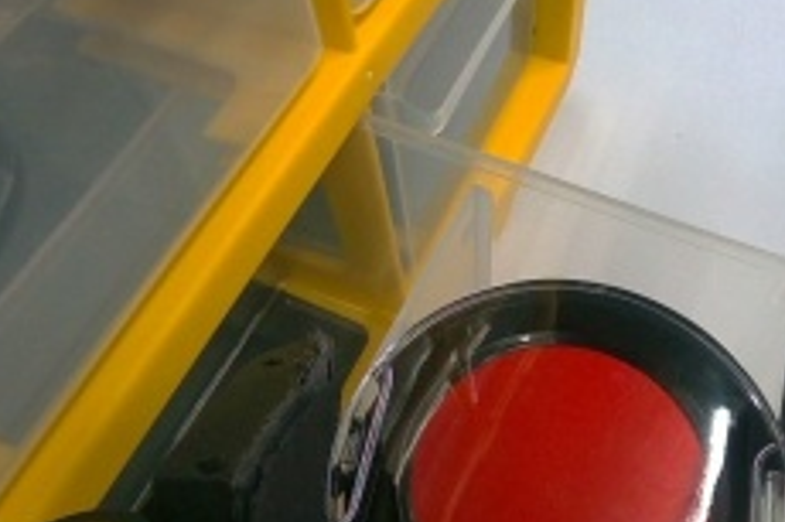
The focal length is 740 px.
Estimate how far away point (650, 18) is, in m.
0.334
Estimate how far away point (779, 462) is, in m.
0.086
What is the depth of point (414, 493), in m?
0.083
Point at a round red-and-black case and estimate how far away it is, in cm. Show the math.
Position in the image: (558, 506)
Edges: (332, 510), (766, 510)
Size in pixels = 766 - 332 = 434 px
Physical size ≈ 4.9 cm
Distance = focal length × physical size / size in pixels = 740 × 4.9 / 434 = 8.4 cm
